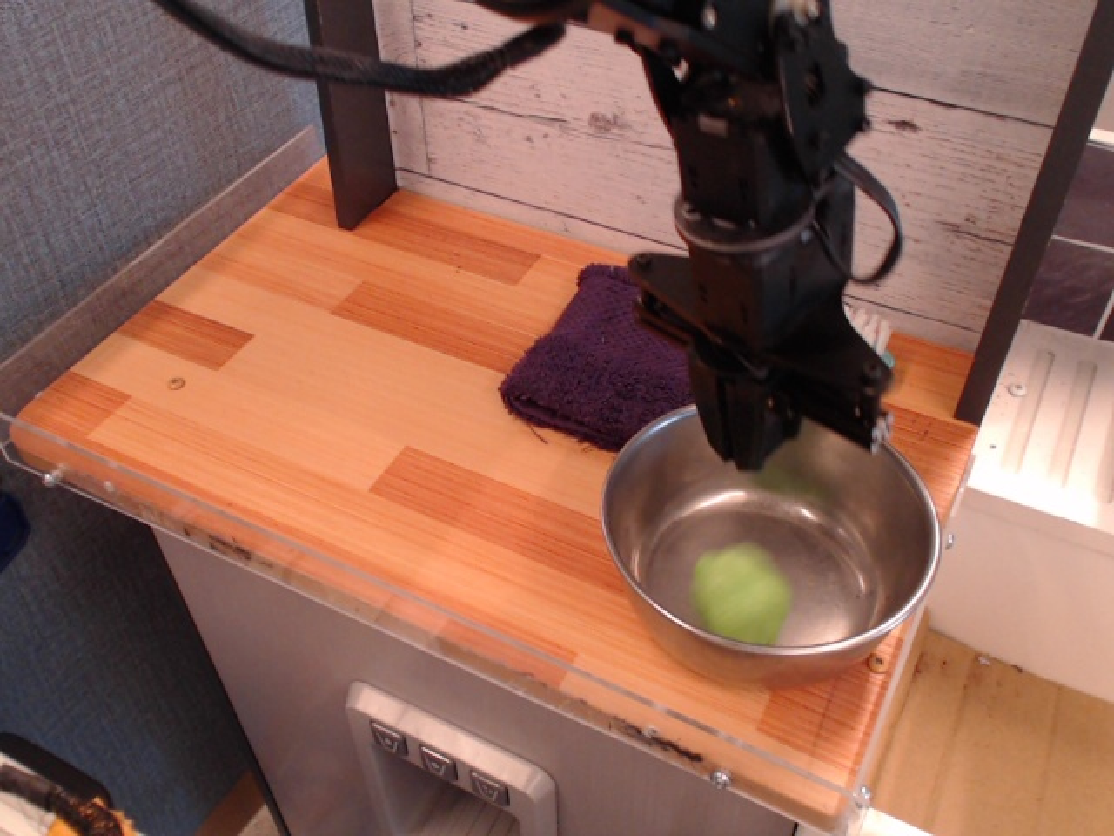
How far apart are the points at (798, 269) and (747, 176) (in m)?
0.045
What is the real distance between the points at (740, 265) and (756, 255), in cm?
1.2
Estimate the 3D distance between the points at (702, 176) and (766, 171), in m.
0.020
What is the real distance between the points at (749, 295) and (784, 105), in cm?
6.6
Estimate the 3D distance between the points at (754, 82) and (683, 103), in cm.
2.0
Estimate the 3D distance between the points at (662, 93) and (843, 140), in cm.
5.2
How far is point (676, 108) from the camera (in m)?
0.280
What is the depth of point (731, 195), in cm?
29.0
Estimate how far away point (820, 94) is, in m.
0.273
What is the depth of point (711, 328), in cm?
33.6
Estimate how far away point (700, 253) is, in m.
0.316
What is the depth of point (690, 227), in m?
0.300
